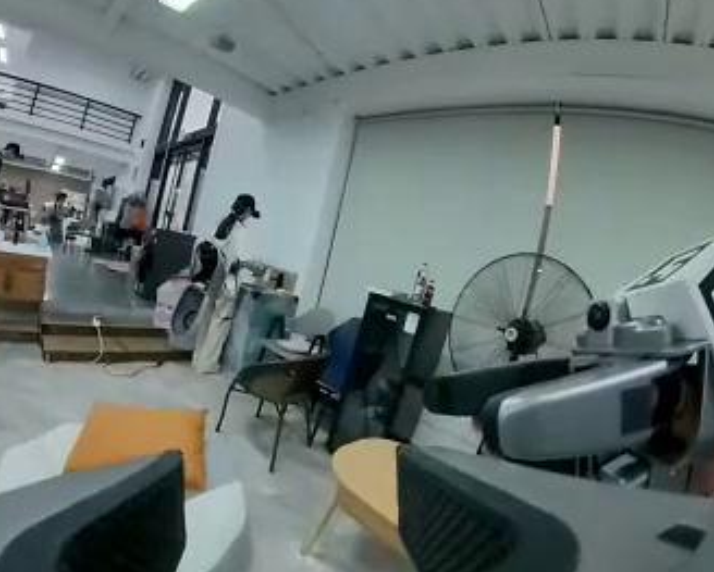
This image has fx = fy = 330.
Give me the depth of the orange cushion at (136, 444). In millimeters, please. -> Its depth is about 949 millimeters.
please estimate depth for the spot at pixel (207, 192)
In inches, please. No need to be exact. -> Its depth is about 160 inches.
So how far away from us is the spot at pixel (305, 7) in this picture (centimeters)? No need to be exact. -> Estimated at 189 centimeters.
